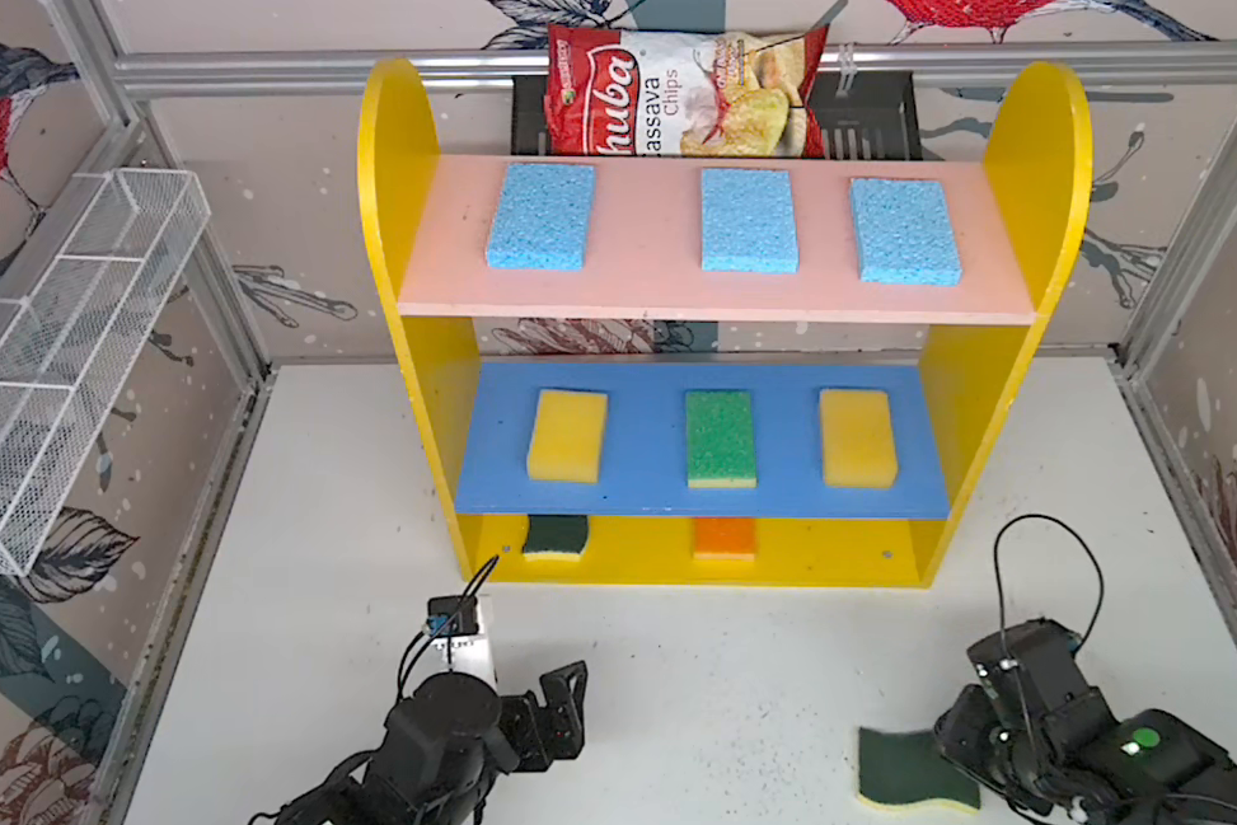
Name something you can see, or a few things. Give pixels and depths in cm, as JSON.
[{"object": "dark green wavy sponge", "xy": [546, 531], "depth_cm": 102.7}, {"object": "orange sponge", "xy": [716, 538], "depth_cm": 102.5}, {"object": "yellow shelf unit", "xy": [649, 371], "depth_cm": 127.1}, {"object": "red cassava chips bag", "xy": [609, 92], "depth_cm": 88.1}, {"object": "pink upper shelf board", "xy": [645, 261], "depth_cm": 74.0}]
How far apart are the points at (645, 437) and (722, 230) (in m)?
0.272
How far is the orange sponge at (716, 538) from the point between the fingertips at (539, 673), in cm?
29.3
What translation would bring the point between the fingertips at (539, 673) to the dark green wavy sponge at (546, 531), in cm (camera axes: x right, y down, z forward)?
-1.8, -10.1, 21.9
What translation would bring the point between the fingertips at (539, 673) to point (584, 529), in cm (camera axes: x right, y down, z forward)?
2.4, -10.3, 22.3
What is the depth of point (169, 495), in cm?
114.8
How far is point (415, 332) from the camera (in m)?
0.736
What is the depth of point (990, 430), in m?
0.812
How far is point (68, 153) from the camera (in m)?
0.924
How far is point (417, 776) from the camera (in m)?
0.577
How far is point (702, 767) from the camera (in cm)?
88.3
